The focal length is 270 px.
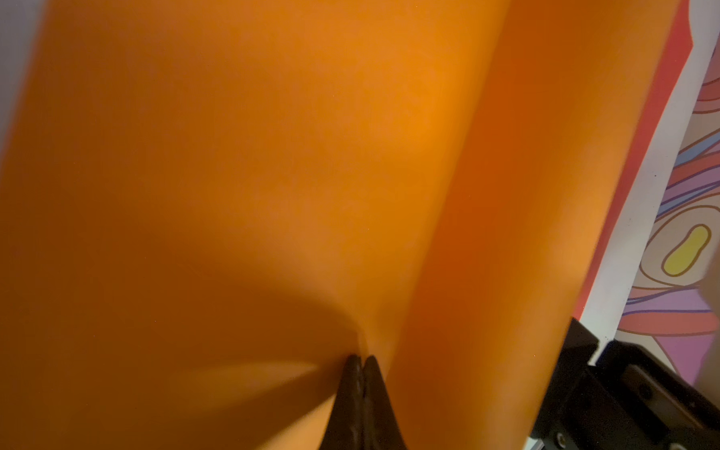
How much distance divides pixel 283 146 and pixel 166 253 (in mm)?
33

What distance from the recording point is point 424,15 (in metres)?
0.07

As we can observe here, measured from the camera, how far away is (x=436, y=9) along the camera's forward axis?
0.07 meters

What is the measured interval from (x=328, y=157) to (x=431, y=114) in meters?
0.03

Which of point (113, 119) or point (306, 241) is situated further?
point (306, 241)

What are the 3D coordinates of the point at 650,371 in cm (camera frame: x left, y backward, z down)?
(-14.2, -13.4, 6.7)

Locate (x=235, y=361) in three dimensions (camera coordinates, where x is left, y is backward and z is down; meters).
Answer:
(0.033, -0.071, 0.034)

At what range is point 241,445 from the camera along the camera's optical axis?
0.261ft

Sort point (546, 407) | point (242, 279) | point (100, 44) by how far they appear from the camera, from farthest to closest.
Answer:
point (546, 407) > point (242, 279) > point (100, 44)

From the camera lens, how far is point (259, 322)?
7.2 centimetres

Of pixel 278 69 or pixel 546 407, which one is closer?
pixel 278 69

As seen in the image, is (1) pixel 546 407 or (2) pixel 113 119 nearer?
(2) pixel 113 119

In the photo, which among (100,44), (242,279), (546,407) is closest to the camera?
(100,44)

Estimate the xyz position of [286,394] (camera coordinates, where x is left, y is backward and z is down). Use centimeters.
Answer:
(2.3, -8.4, 4.9)

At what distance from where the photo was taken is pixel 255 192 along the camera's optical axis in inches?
2.45

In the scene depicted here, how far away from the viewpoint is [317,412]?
0.306 ft

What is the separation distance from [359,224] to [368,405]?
0.05 meters

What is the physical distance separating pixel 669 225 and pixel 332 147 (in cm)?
72.1

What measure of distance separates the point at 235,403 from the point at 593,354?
0.17 m

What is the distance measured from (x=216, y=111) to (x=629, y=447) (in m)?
0.21

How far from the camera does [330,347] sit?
0.09m

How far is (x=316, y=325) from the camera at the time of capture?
0.08m

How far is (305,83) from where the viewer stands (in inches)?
2.34
